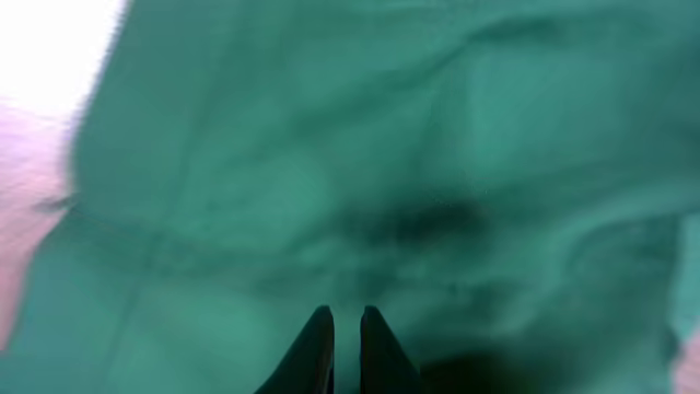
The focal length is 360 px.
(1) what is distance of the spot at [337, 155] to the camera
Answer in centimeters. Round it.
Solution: approx. 18 centimeters
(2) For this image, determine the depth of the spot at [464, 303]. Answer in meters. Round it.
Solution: approx. 0.22 meters
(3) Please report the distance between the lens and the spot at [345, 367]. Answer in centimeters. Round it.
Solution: approx. 21 centimeters
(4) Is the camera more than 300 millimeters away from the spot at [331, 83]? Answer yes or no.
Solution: no
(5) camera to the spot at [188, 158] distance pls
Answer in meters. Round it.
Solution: approx. 0.17 meters
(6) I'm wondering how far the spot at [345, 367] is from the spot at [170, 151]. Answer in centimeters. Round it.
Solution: approx. 15 centimeters
